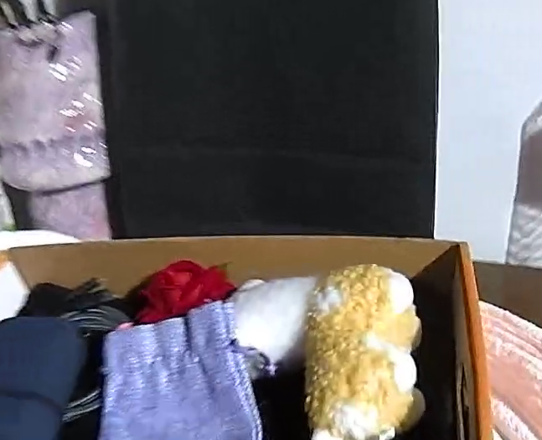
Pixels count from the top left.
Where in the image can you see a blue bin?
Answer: I'd need a view that shows the blue bin, and this one doesn't.
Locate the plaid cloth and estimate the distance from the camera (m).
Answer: I can't answer that: there isn't a plaid cloth in the photo.
Give the depth of the spot at (188, 116) relative to the camera.
Answer: From the lens, the spot at (188, 116) is about 0.475 m away.
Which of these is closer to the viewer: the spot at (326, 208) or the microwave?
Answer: I can't see the microwave here.
